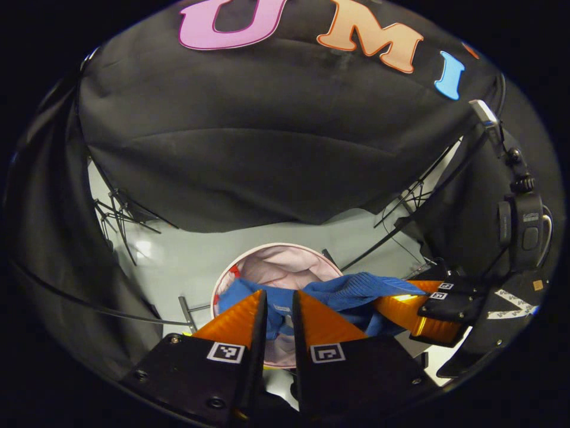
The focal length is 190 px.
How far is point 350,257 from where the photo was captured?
1.044 metres

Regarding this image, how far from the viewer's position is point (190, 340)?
64mm

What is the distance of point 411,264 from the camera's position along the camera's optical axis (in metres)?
1.123

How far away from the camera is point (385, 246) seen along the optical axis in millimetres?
1151

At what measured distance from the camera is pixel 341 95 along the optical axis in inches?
15.45

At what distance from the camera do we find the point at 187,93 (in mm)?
314

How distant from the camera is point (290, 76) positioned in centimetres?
33.4

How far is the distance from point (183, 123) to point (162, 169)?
20.3 cm

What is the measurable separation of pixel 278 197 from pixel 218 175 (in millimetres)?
268

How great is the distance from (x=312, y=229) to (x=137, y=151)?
96.5 centimetres

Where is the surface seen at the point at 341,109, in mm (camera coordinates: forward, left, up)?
(433, -156, 326)

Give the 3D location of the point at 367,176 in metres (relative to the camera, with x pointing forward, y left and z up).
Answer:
(0.701, -0.334, 0.171)

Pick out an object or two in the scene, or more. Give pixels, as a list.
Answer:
- blue garment [354, 288]
- clamp [522, 223]

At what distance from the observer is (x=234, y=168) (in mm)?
560

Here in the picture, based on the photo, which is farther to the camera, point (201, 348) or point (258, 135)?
point (258, 135)

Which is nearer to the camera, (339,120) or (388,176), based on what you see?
(339,120)

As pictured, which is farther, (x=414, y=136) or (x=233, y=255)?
(x=233, y=255)

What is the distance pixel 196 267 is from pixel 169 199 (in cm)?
42.5
